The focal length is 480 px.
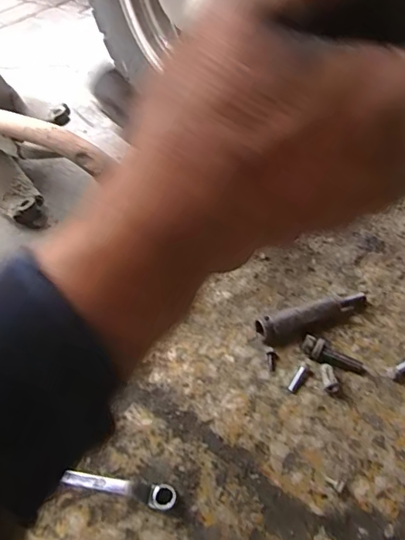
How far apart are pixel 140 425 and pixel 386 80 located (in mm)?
328

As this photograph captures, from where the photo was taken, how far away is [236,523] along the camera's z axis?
1.096 ft

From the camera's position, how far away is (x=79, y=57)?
160.6cm

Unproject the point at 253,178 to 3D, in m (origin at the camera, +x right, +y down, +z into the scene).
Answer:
(0.013, -0.024, 0.127)

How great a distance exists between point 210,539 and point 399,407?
0.190 meters

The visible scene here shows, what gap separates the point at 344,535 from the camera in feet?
1.091

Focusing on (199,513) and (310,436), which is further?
(310,436)

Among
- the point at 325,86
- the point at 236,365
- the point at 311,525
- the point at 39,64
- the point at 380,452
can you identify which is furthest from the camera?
the point at 39,64

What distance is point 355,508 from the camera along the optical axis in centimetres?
34.4

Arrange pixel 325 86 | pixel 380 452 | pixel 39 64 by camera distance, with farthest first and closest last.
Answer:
1. pixel 39 64
2. pixel 380 452
3. pixel 325 86

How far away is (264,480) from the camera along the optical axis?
1.171 feet

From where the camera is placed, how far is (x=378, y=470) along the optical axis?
36.4 centimetres

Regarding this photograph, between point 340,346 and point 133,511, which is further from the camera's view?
point 340,346

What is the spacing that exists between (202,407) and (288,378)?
8.2 centimetres

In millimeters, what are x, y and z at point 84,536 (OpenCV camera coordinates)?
(-81, 184, 324)

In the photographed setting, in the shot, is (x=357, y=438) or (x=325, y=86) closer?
(x=325, y=86)

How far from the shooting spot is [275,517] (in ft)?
1.109

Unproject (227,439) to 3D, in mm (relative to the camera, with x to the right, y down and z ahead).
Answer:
(20, 134, 378)

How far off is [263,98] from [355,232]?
467mm

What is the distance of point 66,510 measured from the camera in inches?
13.20

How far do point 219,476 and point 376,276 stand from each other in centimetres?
27.5

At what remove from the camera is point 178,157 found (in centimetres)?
12.8

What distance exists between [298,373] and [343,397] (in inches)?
1.63
